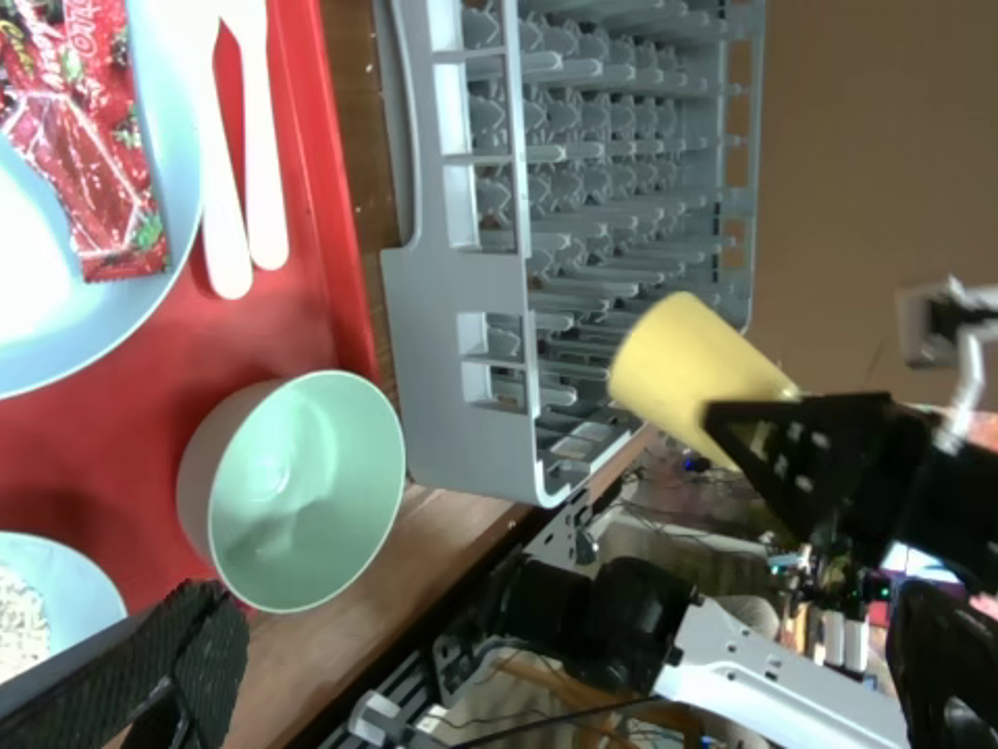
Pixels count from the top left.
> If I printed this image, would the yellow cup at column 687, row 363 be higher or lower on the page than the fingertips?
Higher
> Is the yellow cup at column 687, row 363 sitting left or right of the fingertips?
Right
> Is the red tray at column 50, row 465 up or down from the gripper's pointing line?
Down
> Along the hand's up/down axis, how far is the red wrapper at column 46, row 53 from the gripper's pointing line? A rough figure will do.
Up 7 cm
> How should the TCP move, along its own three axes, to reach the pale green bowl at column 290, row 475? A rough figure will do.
Left 15 cm, down 14 cm, forward 24 cm
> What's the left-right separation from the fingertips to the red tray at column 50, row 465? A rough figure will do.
Left 21 cm
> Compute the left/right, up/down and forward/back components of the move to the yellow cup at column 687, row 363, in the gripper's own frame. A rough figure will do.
Right 6 cm, down 8 cm, forward 25 cm
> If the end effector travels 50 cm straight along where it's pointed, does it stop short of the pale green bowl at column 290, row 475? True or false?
False
